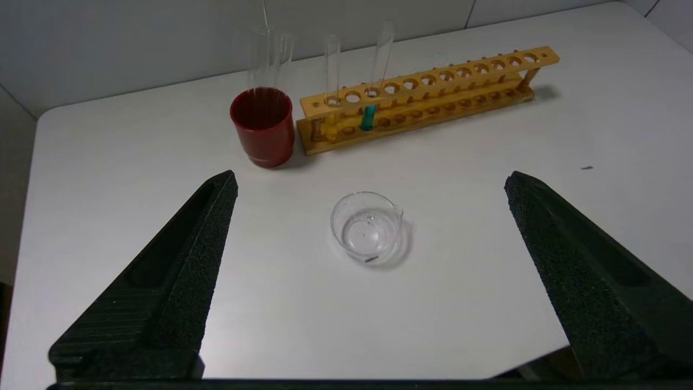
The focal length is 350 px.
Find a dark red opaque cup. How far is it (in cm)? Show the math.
Pixel: (261, 107)
Edges: (253, 90), (282, 163)
Size in pixels = sqrt((282 - 253)^2 + (163 - 90)^2) = 79 px
Actual size: about 10.7 cm
Distance = focal length * actual size / size in pixels = 350 * 10.7 / 79 = 47.4 cm
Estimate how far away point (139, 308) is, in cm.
7.1
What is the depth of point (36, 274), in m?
0.422
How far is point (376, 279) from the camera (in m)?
0.434
